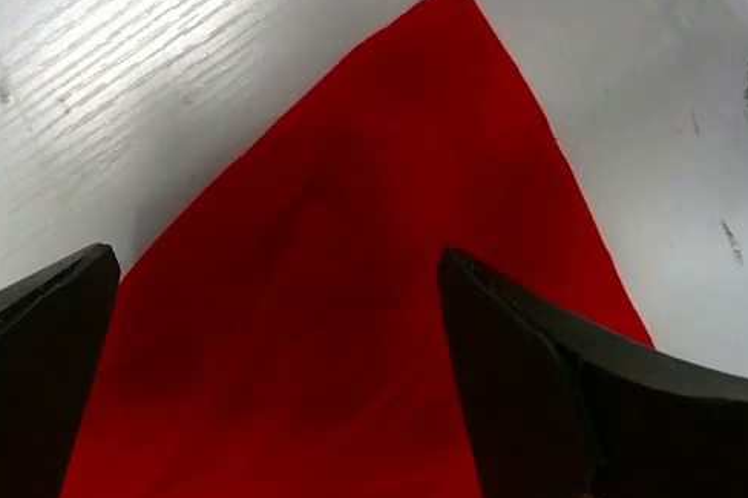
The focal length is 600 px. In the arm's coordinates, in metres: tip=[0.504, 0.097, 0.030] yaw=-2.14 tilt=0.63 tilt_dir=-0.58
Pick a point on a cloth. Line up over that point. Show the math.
Cloth: pixel (273, 412)
Where the gripper would land: (278, 243)
Error right in the picture ≈ -0.002 m
Error up in the picture ≈ -0.053 m
Picture right, in the arm's axes = (cos(yaw), sin(yaw)) = (cos(-2.14), sin(-2.14)) = (-0.539, -0.842)
Picture up, in the arm's axes = (-sin(yaw), cos(yaw)) = (0.842, -0.539)
Move = error right × picture right + error up × picture up = -0.002 × (-0.539, -0.842) + (-0.053) × (0.842, -0.539) = (-0.044, 0.030) m
Target = tip + move = (0.504, 0.097) + (-0.044, 0.030) = (0.460, 0.127) m
Distance to move = √((-0.044)² + 0.030²) = 0.053 m
Lined up to begin with (within 0.02 m)? 0.053 ≥ 0.02, so no
